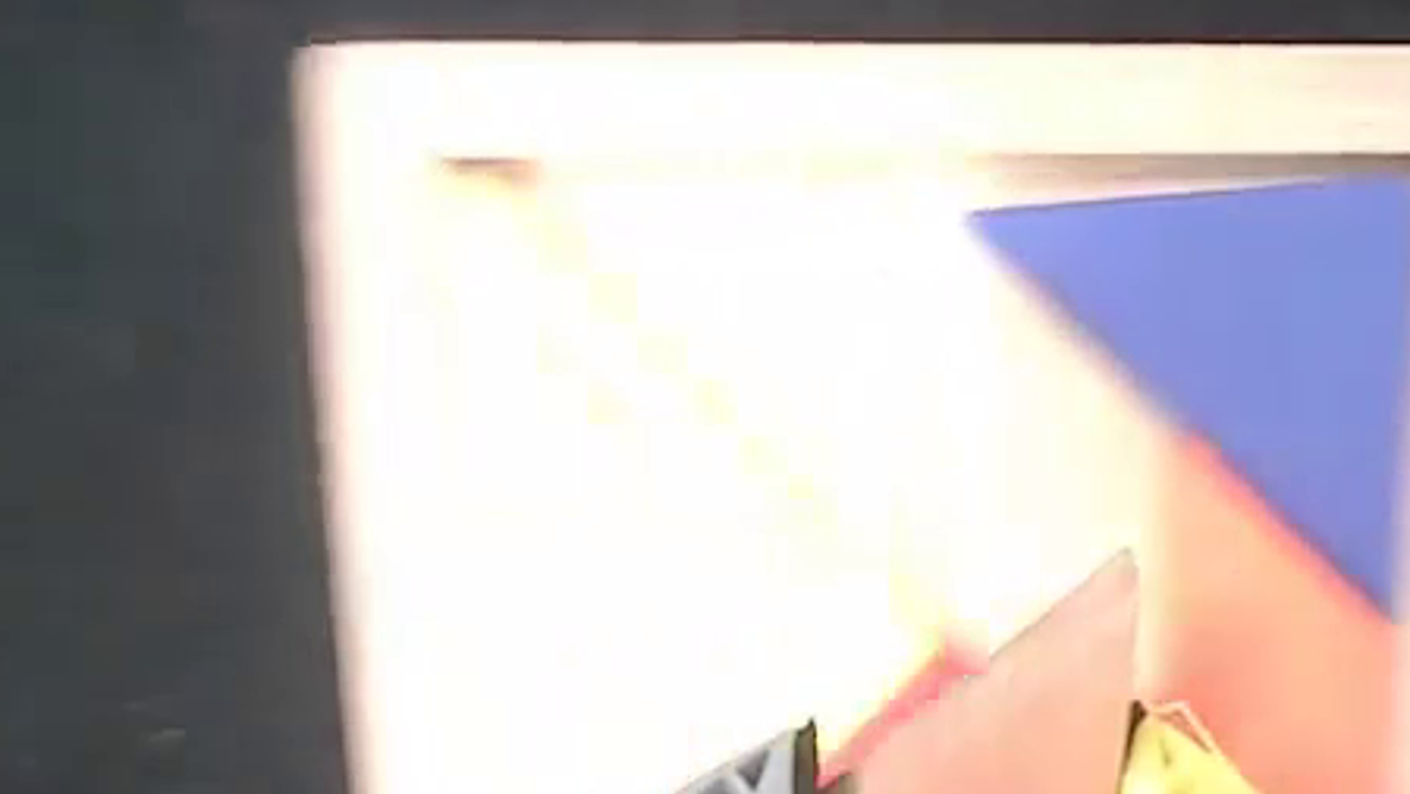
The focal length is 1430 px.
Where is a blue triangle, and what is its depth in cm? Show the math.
Pixel: (1257, 305)
Opposite edges: (1175, 420), (1398, 177)
Size in the image = √((1398 − 1175)² + (420 − 177)²) = 330 px
Actual size ≈ 3.3 cm
Distance = focal length × actual size / size in the image = 1430 × 3.3 / 330 = 14.3 cm
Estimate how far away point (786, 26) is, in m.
0.141
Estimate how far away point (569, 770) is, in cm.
15.5
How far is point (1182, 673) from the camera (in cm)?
15.8
